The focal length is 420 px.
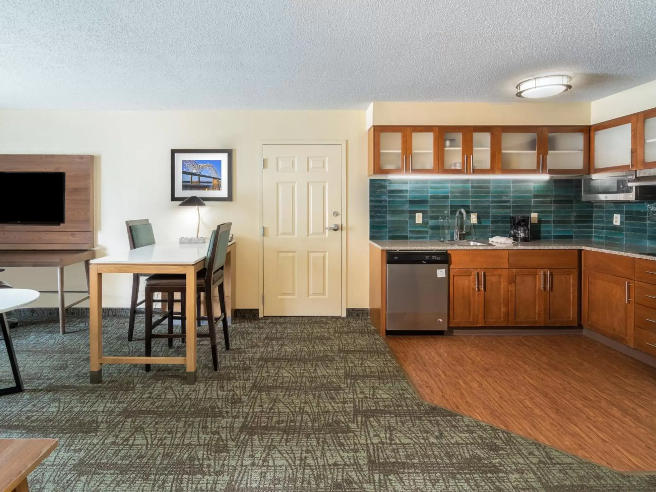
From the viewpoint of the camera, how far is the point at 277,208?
4678 mm

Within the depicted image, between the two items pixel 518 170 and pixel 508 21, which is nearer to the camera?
pixel 508 21

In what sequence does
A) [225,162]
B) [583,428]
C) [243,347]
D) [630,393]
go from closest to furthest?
[583,428] → [630,393] → [243,347] → [225,162]

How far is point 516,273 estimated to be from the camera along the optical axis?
160 inches

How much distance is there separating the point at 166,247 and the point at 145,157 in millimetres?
1418

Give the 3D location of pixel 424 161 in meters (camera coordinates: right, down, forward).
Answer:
(0.97, -0.86, 4.30)

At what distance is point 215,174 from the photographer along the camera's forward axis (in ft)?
15.2

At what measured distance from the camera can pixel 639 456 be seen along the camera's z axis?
6.85 feet

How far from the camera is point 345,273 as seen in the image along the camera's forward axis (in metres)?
4.72

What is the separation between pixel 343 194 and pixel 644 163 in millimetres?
2699

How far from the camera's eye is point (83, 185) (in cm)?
456

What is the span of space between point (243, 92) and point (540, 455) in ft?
11.6

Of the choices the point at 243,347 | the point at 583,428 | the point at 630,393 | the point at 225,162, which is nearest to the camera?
the point at 583,428

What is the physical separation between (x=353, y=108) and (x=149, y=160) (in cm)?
230

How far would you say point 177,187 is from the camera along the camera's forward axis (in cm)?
464

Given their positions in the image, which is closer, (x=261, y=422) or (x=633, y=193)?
(x=261, y=422)

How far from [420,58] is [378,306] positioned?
7.45 feet

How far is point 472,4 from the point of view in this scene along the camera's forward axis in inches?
88.5

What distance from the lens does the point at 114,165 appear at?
4.62 metres

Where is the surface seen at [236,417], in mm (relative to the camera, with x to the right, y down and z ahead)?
(-531, 990, 2432)

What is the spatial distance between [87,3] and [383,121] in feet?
9.07

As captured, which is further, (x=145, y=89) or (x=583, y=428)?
(x=145, y=89)

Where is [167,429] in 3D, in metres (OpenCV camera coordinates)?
(-0.88, 1.00, 2.30)
